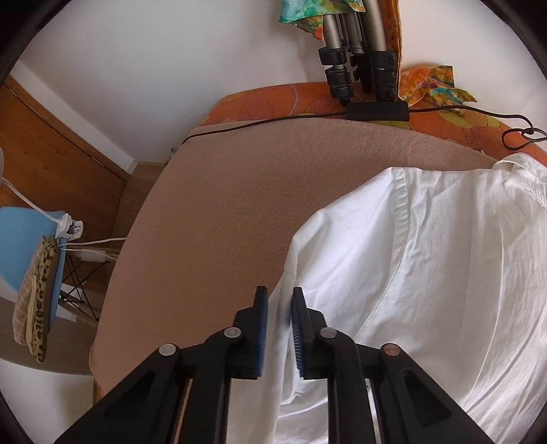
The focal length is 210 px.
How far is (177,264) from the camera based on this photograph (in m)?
0.198

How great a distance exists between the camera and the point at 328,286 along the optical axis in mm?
129

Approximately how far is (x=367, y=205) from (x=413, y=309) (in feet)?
0.253

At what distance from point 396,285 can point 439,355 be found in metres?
0.061

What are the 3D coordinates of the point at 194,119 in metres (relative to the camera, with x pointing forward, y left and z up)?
(0.450, 0.215, 0.306)

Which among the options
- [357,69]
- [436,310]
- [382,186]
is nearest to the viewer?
[436,310]

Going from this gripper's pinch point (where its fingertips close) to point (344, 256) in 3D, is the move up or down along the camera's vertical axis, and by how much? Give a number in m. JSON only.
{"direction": "up", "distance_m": 0.024}

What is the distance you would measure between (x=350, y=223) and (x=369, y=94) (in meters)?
0.180

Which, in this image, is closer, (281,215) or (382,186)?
(382,186)

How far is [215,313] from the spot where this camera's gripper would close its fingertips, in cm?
6.7

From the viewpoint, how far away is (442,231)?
115mm

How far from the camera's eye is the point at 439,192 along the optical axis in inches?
4.79

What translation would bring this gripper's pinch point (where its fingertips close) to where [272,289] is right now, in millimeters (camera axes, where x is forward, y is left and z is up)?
(22, 4, -2)

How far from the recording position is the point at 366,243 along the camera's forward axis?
0.432 ft

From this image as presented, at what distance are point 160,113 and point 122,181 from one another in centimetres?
94.6

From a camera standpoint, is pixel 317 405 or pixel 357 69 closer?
pixel 317 405

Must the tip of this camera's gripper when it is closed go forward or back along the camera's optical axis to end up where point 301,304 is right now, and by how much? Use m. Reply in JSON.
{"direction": "back", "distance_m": 0.036}

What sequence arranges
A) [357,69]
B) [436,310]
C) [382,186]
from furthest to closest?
[357,69] → [382,186] → [436,310]

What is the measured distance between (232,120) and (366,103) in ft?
0.630

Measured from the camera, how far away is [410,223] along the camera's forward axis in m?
0.124

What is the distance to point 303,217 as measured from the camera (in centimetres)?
16.2

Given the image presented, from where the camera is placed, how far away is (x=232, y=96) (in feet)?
1.039

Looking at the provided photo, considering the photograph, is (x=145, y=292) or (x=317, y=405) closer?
(x=317, y=405)

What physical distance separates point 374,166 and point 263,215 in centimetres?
10.4

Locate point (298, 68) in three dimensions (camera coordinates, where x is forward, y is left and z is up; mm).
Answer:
(224, -30, 240)

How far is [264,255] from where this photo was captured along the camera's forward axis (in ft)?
0.536

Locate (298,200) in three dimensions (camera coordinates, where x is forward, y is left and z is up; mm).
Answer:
(170, -17, 30)
